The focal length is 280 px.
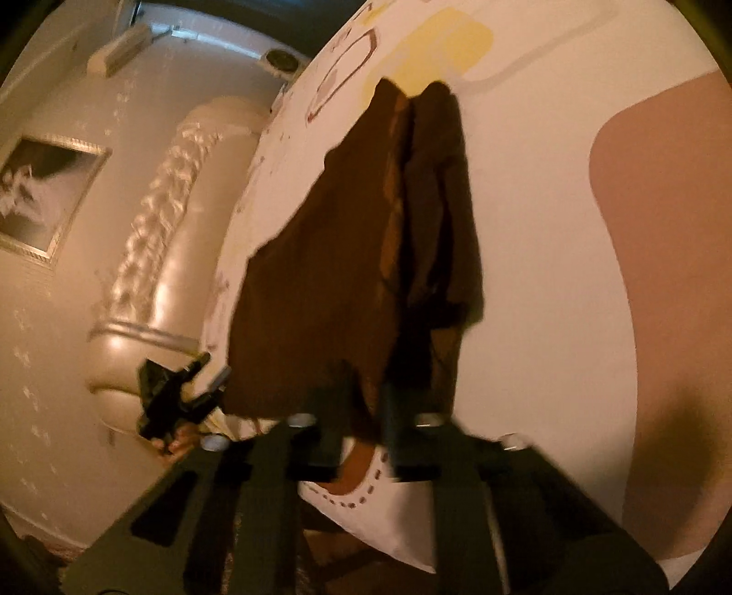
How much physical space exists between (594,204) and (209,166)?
5.542 ft

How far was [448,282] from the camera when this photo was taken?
0.451 ft

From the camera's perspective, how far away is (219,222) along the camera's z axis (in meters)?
1.217

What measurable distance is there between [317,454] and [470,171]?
0.544 ft

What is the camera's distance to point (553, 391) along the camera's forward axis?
88 millimetres

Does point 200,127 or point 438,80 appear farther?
point 200,127

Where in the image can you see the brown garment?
[315,284]

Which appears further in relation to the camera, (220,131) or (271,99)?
(271,99)

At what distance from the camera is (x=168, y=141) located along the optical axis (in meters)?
1.318

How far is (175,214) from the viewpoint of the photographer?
113.8 cm

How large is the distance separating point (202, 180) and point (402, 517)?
162.2cm

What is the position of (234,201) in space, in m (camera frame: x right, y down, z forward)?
(-0.682, -0.476, 1.281)

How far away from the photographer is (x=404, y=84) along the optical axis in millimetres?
249

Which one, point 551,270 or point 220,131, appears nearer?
point 551,270

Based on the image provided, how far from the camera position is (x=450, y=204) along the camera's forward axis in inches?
5.86

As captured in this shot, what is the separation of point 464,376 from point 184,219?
4.774 ft

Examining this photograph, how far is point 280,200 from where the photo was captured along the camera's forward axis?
518 millimetres

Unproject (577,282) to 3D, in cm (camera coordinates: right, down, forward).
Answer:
(8.7, -0.5, 9.1)
